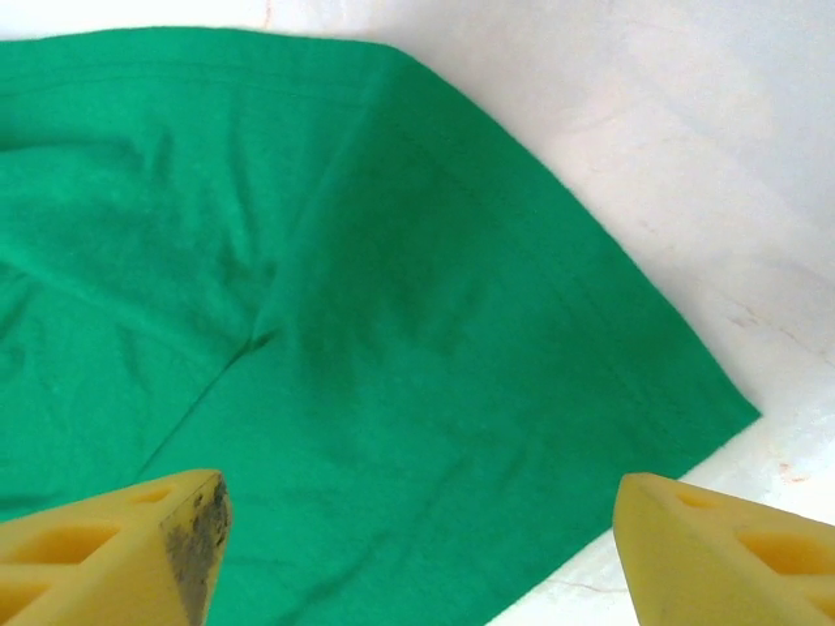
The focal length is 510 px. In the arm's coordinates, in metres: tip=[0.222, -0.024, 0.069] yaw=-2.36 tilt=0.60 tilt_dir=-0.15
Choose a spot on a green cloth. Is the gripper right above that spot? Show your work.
Green cloth: at (291, 273)
Spot straight below the gripper: (498, 430)
Offset right in the picture ≈ -0.072 m
Offset up in the picture ≈ 0.047 m
Picture right, in the arm's axes = (cos(yaw), sin(yaw)) = (cos(-2.36), sin(-2.36)) = (-0.710, -0.704)
Picture up, in the arm's axes = (-sin(yaw), cos(yaw)) = (0.704, -0.710)
Move = offset right × picture right + offset up × picture up = -0.072 × (-0.710, -0.704) + 0.047 × (0.704, -0.710) = (0.084, 0.017) m
Goal = tip + move = (0.222, -0.024) + (0.084, 0.017) = (0.306, -0.007) m
Length of the move = √(0.084² + 0.017²) = 0.086 m
Lined up (within 0.02 m)? 0.086 ≥ 0.02, so no
